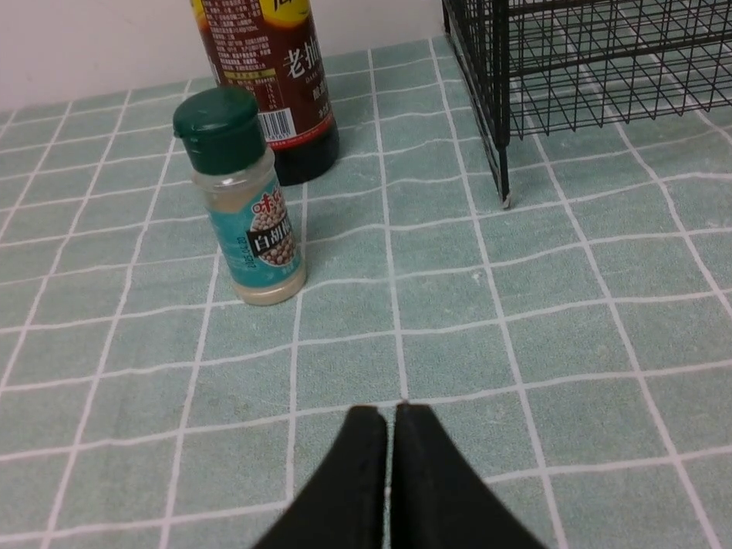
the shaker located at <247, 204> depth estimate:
0.311 m
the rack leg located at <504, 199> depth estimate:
0.378 m
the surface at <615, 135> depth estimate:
0.413 m
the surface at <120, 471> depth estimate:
0.288 m
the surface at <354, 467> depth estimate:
0.092 m
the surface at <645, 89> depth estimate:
0.446 m
